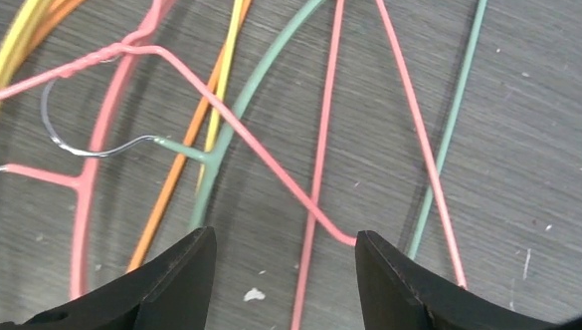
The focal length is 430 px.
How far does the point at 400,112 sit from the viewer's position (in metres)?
0.248

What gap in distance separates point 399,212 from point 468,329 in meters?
0.181

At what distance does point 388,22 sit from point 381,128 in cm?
5.7

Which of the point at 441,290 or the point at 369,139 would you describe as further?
the point at 369,139

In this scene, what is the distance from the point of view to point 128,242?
0.740ft

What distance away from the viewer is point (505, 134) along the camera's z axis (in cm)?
25.0

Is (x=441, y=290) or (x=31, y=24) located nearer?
(x=441, y=290)

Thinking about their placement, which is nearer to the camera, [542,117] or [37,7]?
[37,7]

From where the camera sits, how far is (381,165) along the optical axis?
0.794ft

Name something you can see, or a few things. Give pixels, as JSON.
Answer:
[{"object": "pale green hanger", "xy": [446, 133]}, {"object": "pink wire hanger", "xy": [317, 179]}]

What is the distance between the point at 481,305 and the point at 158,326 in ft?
0.210

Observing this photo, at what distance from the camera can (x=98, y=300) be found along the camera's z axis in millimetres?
83

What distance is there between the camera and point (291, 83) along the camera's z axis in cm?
24.7

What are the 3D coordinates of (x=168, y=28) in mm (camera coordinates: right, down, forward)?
(-69, -77, 248)

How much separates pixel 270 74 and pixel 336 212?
0.087 meters

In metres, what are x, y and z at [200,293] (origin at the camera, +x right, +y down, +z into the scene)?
(-0.027, 0.038, 0.125)

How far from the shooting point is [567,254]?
0.239m

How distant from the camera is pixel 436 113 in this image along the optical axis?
250 millimetres
